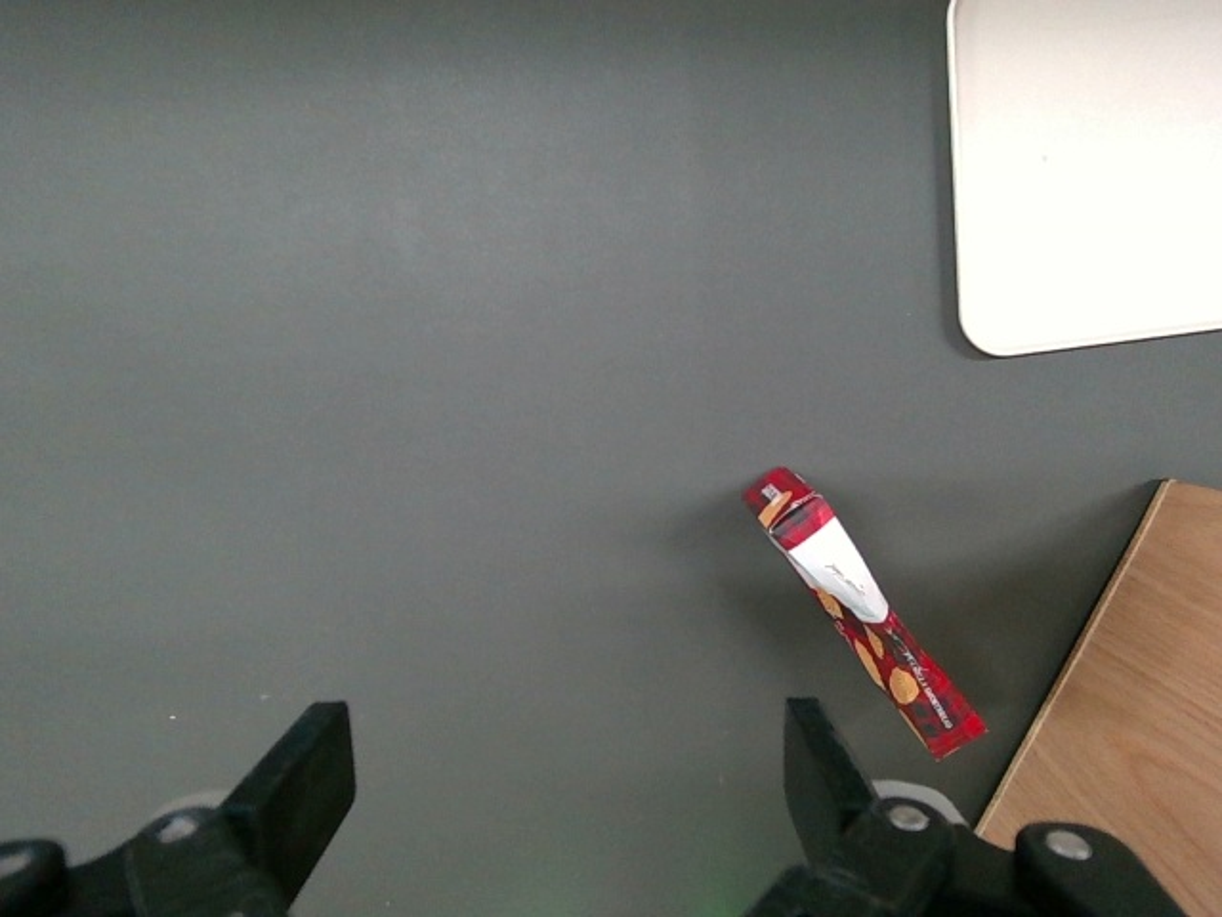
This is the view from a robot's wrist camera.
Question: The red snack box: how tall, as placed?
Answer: about 10.5 cm

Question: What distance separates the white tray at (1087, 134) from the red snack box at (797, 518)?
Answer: about 34.7 cm

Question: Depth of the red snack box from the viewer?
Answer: about 47.2 cm

